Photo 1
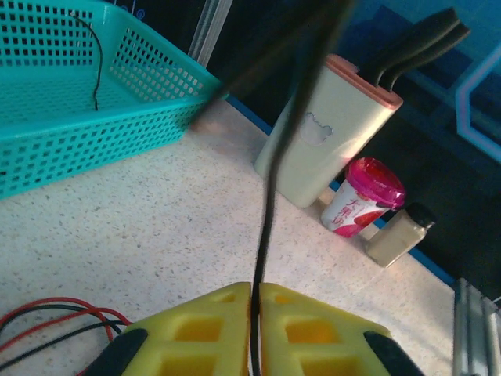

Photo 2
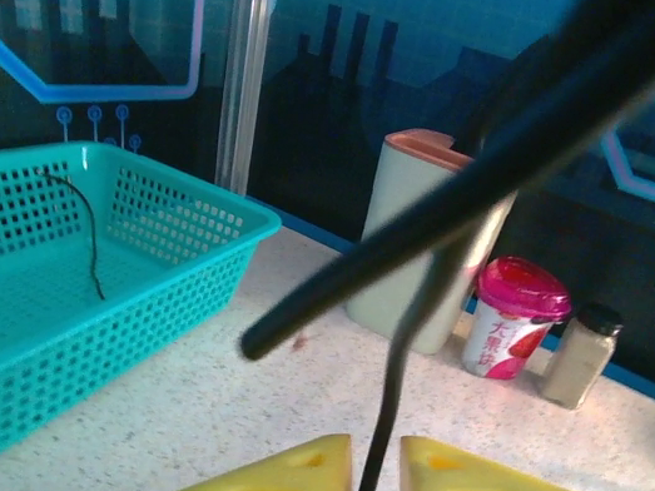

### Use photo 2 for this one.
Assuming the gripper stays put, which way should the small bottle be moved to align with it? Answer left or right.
Left.

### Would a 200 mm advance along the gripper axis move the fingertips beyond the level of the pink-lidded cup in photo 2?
No.

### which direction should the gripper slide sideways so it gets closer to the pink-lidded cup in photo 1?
Right.

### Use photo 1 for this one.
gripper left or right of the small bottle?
Left.

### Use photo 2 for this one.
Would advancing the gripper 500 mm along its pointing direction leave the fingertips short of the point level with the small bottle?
No.

